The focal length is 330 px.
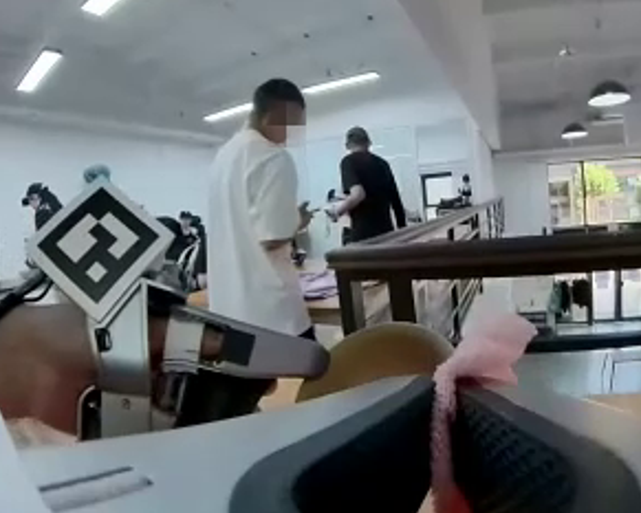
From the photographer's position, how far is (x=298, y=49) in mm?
4974

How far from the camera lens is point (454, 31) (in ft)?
5.650

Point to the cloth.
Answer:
[481, 348]

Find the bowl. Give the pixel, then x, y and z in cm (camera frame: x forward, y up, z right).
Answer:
(384, 353), at (23.9, -7.1, 4.3)

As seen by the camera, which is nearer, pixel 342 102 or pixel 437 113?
pixel 437 113

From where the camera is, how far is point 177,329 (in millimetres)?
197

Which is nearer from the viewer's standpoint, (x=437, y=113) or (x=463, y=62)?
(x=463, y=62)

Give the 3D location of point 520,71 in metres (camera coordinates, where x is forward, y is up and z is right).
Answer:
(4.705, 3.418, 3.462)

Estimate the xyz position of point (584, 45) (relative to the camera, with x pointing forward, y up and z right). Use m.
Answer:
(3.455, 3.396, 3.956)

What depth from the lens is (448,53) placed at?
2.009 meters

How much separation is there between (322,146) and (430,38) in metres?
4.300

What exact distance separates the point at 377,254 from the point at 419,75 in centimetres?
531.3

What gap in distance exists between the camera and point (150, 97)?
592.4cm

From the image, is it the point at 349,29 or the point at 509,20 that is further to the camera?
the point at 349,29

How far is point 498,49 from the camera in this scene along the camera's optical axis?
424.8cm

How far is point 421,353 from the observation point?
230mm

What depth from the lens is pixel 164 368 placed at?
7.64 inches

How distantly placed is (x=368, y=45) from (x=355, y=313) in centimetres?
524.5

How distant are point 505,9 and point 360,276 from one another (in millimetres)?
4432
